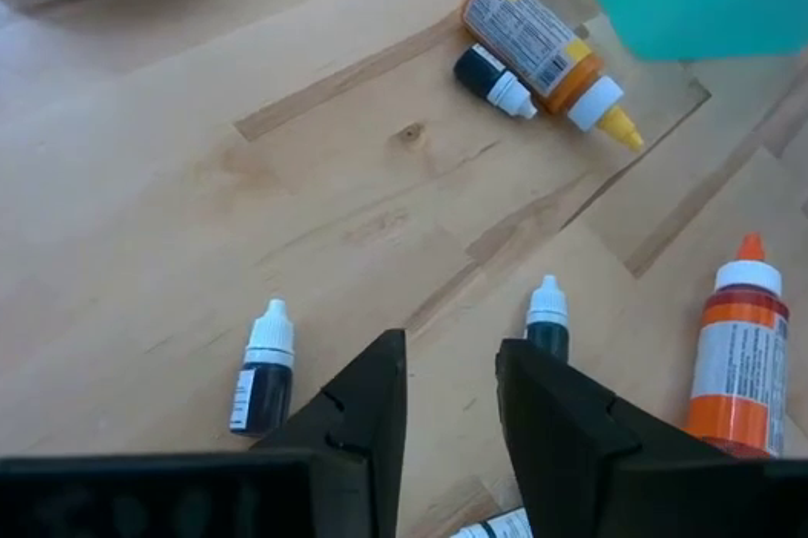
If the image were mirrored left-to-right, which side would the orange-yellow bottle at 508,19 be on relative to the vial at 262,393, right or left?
left
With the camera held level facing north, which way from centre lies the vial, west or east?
west
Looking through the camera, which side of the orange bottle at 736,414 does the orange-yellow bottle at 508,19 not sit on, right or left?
right
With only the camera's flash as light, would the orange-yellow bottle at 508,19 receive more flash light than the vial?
no
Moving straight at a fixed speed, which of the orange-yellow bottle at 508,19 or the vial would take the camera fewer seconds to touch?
the vial
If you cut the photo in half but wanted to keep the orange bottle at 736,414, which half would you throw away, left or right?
left
